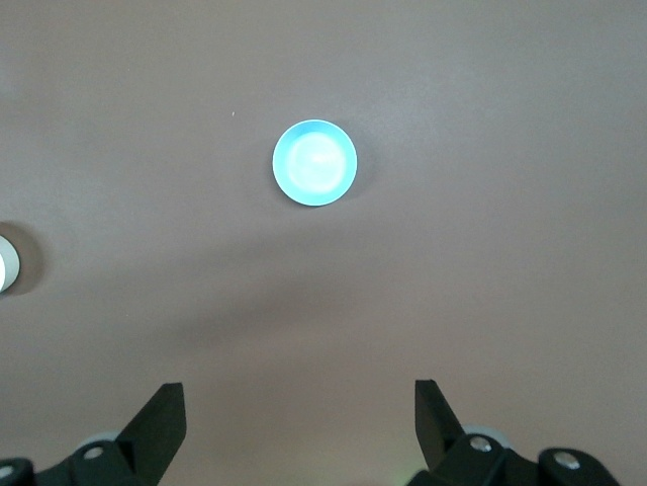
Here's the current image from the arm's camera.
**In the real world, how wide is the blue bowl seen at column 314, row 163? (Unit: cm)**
12.5

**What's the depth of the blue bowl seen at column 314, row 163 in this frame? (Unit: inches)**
23.4

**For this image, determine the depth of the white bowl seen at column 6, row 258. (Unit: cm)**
60.7

